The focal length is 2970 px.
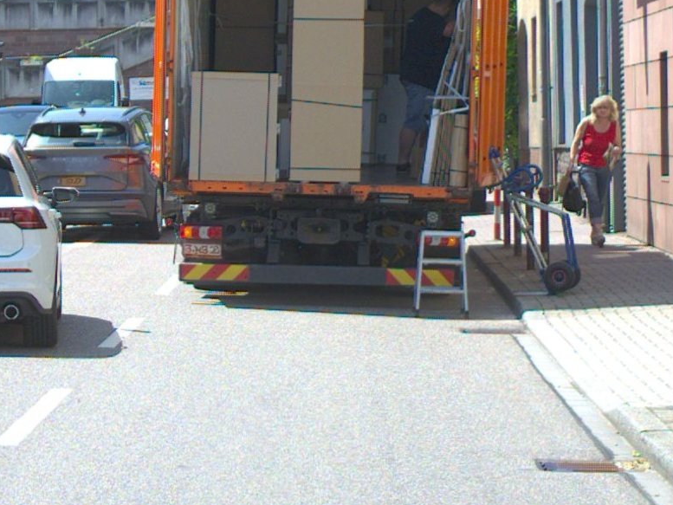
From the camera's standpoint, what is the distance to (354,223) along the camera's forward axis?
992 inches

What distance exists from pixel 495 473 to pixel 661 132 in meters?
21.0

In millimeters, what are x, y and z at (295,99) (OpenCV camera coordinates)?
(-338, -1272, 24809)

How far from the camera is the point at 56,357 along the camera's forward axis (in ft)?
62.9

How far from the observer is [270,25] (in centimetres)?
2948

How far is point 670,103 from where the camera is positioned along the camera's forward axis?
33.1 metres

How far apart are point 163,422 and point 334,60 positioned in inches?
384

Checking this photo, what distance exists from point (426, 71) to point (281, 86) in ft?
15.6

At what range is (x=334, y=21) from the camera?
2476 cm

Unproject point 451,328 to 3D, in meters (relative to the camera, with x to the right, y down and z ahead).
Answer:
(0.88, 0.58, 22.88)

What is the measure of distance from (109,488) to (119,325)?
9.54 metres

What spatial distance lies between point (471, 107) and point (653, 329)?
3712 mm

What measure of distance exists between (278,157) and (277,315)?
1847 mm

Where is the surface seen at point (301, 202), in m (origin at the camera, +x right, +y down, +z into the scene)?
(-0.30, -0.43, 25.50)

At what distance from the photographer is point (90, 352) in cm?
1971

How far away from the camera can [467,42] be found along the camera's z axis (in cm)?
2699

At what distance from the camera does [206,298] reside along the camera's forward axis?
83.4ft

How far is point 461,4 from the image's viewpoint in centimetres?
2949
